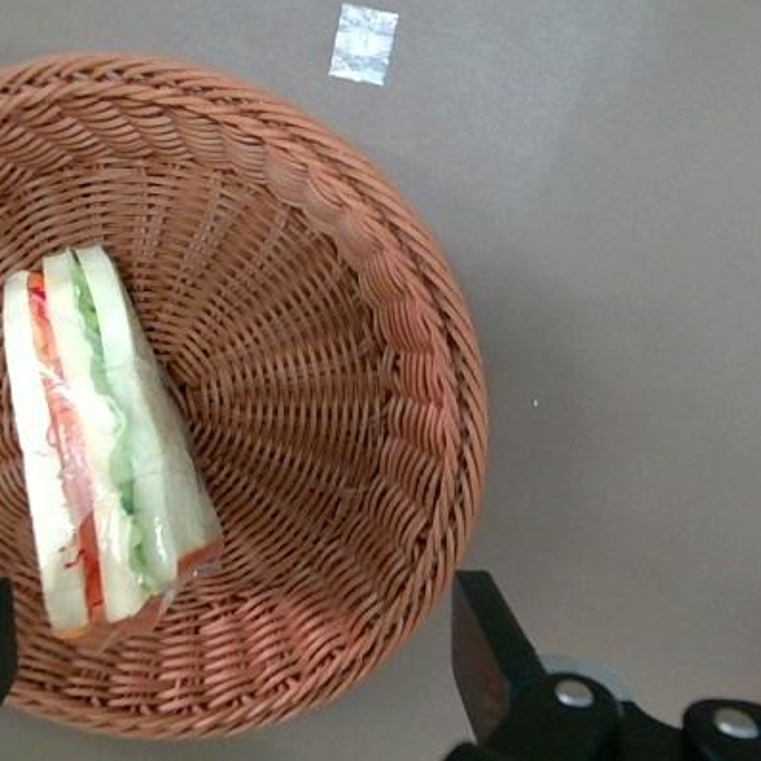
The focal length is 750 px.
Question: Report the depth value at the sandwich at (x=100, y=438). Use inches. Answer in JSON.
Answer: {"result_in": 10}

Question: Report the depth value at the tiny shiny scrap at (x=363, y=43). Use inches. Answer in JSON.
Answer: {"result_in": 12}

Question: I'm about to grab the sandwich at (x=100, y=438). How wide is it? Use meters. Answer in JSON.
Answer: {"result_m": 0.06}

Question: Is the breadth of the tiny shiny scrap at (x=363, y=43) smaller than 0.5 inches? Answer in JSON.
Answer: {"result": false}

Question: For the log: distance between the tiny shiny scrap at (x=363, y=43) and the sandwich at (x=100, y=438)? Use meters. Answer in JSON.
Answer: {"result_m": 0.19}

